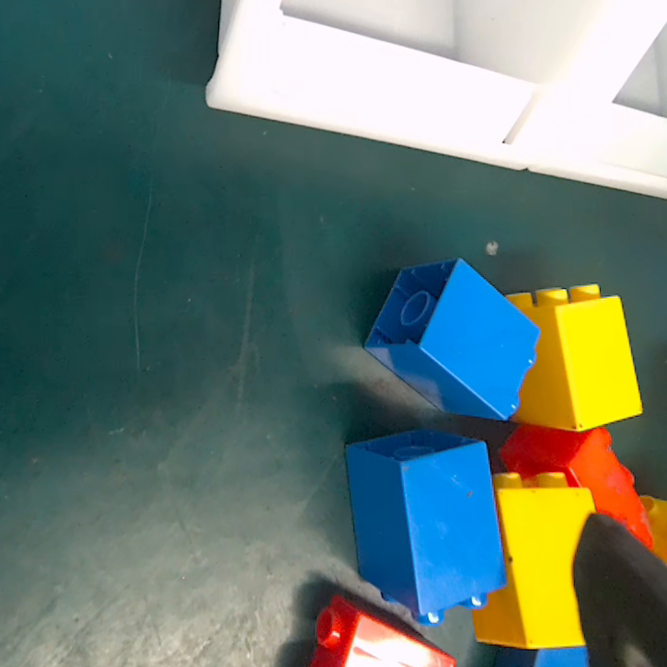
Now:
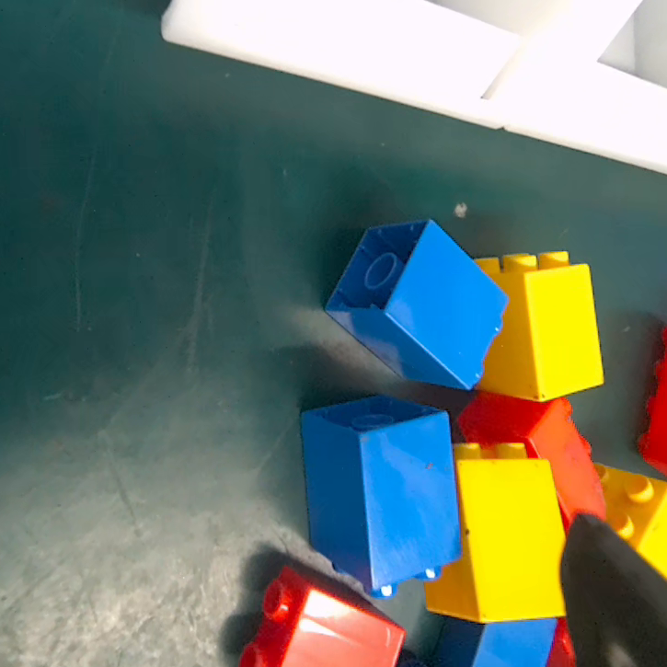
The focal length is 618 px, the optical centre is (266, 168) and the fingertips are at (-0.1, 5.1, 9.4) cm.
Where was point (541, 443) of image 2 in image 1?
[581, 472]
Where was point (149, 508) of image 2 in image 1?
[206, 537]
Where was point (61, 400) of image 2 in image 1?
[124, 435]
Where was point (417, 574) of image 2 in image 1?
[462, 601]
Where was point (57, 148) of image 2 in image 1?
[116, 206]
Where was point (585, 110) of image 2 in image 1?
[607, 149]
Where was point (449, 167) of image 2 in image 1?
[478, 208]
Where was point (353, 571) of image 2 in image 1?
[401, 599]
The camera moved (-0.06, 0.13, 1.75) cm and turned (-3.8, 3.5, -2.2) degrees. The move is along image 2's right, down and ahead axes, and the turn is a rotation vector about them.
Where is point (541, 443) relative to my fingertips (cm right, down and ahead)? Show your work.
Same point in image 1: (581, 472)
Lens distortion: small
With the camera's turn undone = (581, 472) rotated by (3.8, -3.5, 2.2) degrees = (516, 426)
Disparity in x = 516 - 541 = -25 px
Pixels from centre = 516 - 266 = 250 px
Depth = (focal length * move right - pixels from centre * move ahead) / disparity = (618 * (-0.06) - 250 * 1.75) / (-25) = (-37.08 - 437.5) / (-25) = -474.58 / (-25) = 19.0 cm
Right of the camera ~ 8.5 cm
Down from the camera ~ 7.9 cm
From the fingertips = (right, down, depth) - fingertips = (8.5, 7.9, 19.0) - (-0.1, 5.1, 9.4) = (8.6, 2.8, 9.6) cm
Would the fingertips close on that exact spot? no
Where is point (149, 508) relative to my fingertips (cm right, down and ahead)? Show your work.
Same point in image 1: (206, 537)
Lens distortion: small, but non-square pixels can throw off triangulation
Depth by eye ~ 16.7 cm
Right of the camera ~ -3.2 cm
Down from the camera ~ 8.5 cm
From the fingertips = (right, down, depth) - fingertips = (-3.2, 8.5, 16.7) - (-0.1, 5.1, 9.4) = (-3.1, 3.4, 7.3) cm
Would the fingertips close on that exact spot? no
